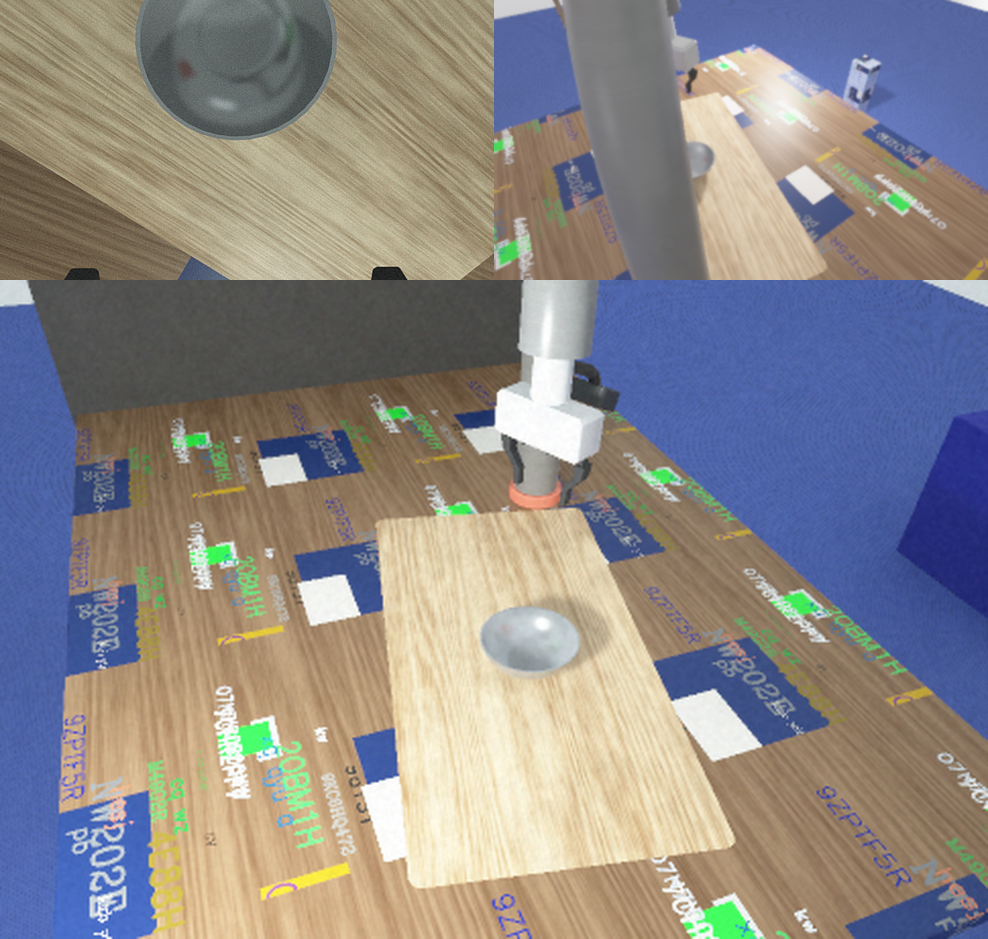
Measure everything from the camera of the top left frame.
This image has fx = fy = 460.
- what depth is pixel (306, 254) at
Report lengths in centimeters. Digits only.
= 42.1
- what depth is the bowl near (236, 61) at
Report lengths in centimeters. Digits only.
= 33.9
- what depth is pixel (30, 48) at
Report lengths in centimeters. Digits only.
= 33.5
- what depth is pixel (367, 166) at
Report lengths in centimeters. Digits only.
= 38.3
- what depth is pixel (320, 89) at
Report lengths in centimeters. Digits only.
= 31.0
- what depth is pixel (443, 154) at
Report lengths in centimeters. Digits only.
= 38.0
